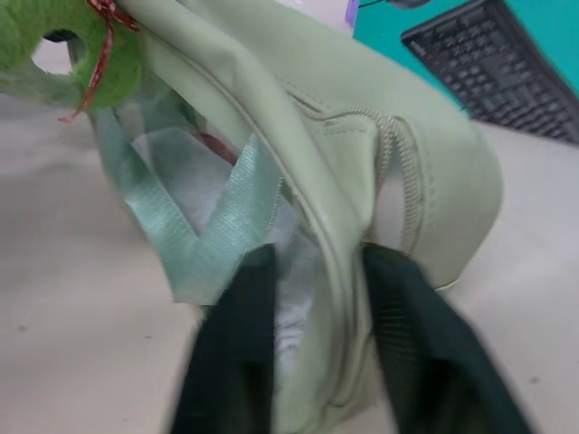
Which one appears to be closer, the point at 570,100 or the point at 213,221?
the point at 213,221

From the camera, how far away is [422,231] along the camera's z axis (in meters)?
0.105

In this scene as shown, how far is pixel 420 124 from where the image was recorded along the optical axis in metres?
0.101

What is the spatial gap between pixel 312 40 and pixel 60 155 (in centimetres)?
28.1

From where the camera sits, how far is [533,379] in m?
0.207

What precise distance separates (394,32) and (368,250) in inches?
14.33

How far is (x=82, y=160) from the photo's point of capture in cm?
31.5

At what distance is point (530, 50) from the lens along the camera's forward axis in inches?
13.53

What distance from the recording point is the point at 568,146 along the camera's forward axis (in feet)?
1.249

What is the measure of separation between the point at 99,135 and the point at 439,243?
185mm

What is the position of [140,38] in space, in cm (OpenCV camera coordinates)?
(-5.6, -7.0, 13.9)

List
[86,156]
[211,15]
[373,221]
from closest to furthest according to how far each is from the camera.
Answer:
[373,221] < [211,15] < [86,156]

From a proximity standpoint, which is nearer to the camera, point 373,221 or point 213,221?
point 373,221

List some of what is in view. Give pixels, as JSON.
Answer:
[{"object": "green plush keychain", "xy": [78, 53]}]

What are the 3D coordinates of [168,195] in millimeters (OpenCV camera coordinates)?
(-61, -11, 190)

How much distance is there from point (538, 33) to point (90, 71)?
0.389m

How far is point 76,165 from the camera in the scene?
310 millimetres

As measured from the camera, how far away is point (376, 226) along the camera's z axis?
0.318 ft
